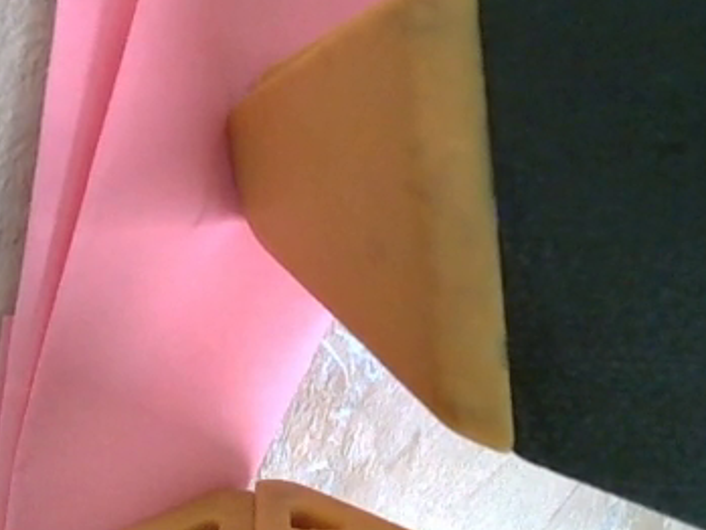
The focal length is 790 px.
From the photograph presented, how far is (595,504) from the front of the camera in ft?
0.653

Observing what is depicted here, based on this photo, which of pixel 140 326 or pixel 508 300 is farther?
pixel 140 326

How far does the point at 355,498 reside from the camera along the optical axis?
119 mm

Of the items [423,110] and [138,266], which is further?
[138,266]

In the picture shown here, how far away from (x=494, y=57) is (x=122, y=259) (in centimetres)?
4.2

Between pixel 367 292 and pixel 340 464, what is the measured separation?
0.178ft

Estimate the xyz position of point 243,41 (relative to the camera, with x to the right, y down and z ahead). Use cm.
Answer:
(-1.2, -2.4, 8.2)

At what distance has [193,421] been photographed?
0.089 metres

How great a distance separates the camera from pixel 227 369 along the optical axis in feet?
0.299

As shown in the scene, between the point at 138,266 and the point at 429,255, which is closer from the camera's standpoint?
the point at 429,255

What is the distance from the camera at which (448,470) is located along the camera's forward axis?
0.457ft

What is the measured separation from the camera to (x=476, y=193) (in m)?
0.055

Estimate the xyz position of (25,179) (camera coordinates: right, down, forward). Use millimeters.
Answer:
(-29, -8, 66)

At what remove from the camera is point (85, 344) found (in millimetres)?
75

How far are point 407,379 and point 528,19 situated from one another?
1.16 inches

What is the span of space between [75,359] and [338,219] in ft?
0.098

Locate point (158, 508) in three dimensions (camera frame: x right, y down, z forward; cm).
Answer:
(-2.2, 2.8, 8.8)

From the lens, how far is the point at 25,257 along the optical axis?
68mm

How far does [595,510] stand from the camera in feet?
0.656

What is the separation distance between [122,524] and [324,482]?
3.5 centimetres
